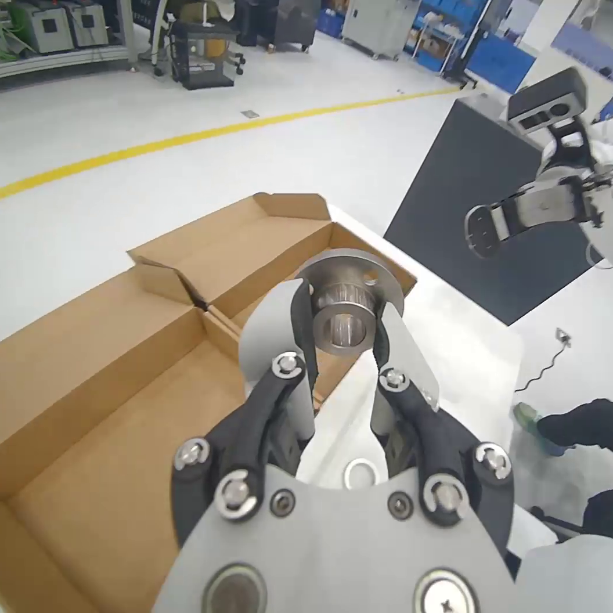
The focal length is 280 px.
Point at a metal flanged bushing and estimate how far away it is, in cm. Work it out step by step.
Pixel: (351, 281)
Opposite edges: (341, 249), (367, 349)
Apparent span = √((367 - 341)² + (349 - 249)²) = 103 px
True span ≈ 4.9 cm
Distance from the camera = focal length · true span / apparent span = 280 · 4.9 / 103 = 13.3 cm
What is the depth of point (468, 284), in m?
1.288
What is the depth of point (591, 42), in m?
4.236
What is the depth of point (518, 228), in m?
0.322
